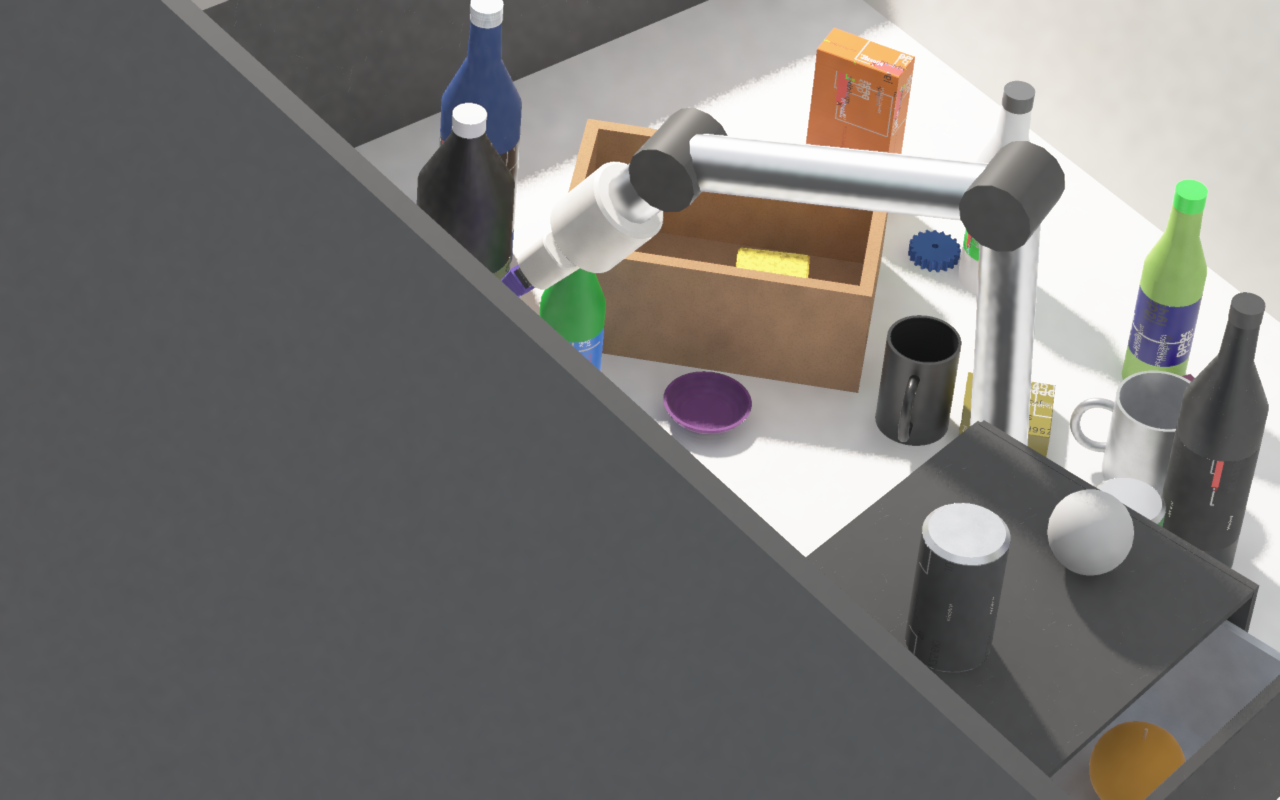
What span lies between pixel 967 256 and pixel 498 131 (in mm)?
483

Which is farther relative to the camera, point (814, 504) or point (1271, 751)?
point (814, 504)

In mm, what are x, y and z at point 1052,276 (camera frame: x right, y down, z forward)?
(405, -121, 3910)

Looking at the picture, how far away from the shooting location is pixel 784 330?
12.221 feet

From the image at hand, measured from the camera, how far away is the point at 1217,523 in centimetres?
355.2

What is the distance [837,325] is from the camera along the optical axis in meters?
3.71

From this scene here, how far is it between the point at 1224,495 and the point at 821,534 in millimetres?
366

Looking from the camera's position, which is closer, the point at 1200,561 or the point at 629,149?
the point at 1200,561

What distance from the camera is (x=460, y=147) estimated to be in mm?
3540

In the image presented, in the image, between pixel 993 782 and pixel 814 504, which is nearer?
pixel 993 782

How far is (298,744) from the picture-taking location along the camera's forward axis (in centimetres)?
352.0

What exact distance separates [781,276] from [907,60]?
0.973 ft

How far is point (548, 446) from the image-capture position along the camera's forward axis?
2945 mm

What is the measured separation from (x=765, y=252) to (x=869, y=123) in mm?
166

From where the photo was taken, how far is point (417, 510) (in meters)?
3.16

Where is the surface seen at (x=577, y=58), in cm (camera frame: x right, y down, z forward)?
(-6.5, -35.3, 412.0)

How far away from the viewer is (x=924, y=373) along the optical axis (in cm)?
365.2
